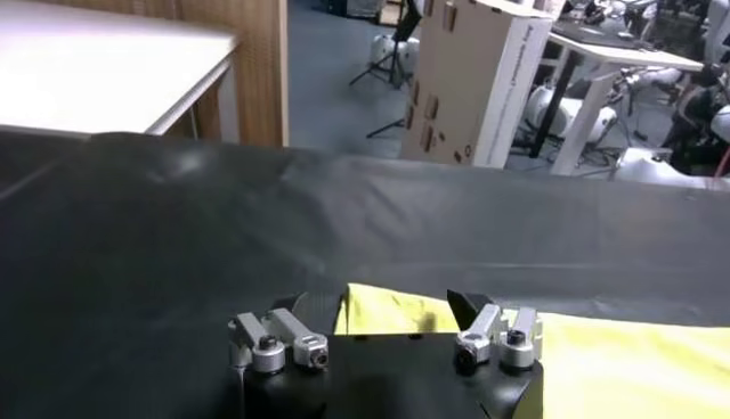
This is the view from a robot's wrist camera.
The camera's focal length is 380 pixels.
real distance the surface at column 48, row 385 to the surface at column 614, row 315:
0.36 metres
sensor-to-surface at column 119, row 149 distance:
0.38 metres
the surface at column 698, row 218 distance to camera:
0.40 metres
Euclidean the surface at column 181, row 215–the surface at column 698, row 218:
0.52 metres
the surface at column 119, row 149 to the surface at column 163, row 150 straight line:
0.04 metres
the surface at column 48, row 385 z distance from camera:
0.19 metres
